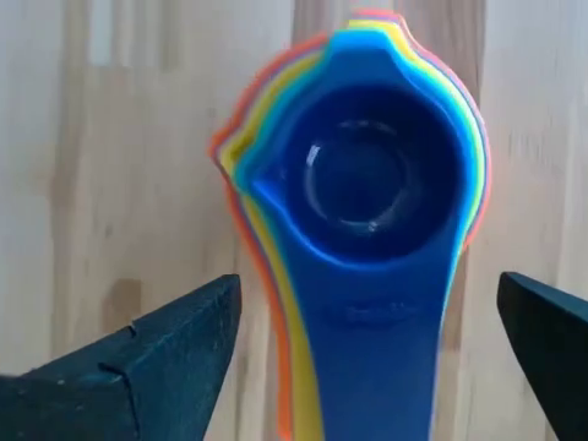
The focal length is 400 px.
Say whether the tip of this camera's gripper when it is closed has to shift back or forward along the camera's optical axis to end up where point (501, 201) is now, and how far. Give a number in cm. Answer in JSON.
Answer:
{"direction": "forward", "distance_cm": 6.7}

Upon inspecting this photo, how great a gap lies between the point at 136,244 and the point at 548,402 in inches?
6.46

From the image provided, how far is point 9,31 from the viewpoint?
0.185 m

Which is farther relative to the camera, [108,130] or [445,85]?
[108,130]

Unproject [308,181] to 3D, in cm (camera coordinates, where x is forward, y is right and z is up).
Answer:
(11.5, 0.4, 1.1)

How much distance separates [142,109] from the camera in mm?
182

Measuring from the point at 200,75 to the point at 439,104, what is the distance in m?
0.115

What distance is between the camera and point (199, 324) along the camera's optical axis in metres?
0.081

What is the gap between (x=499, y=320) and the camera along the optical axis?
0.573ft

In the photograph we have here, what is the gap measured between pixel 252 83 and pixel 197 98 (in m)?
0.025

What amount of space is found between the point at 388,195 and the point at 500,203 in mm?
90

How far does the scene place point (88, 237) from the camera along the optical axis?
184 mm

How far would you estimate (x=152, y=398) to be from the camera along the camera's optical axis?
0.066 meters

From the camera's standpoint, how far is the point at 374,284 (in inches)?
4.17

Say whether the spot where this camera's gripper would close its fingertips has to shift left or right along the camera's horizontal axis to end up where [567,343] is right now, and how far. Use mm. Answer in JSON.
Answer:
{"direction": "right", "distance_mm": 32}

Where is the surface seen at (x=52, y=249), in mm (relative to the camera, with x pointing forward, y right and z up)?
(185, -106, -13)

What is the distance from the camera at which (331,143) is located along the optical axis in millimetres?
115

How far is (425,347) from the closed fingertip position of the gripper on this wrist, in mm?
22

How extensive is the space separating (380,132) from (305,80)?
0.085 feet

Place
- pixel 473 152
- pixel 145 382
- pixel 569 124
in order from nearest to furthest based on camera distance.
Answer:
pixel 145 382 → pixel 473 152 → pixel 569 124

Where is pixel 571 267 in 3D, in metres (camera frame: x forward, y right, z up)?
(0.172, 0.130, -0.022)

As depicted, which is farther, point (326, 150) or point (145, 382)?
point (326, 150)

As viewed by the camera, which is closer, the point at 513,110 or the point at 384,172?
the point at 384,172

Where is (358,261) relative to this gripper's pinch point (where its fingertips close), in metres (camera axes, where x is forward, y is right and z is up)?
(0.000, -0.005, 0.008)

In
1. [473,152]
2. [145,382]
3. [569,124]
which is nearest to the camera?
[145,382]

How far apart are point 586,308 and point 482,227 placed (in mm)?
103

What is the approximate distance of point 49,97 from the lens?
18.4cm
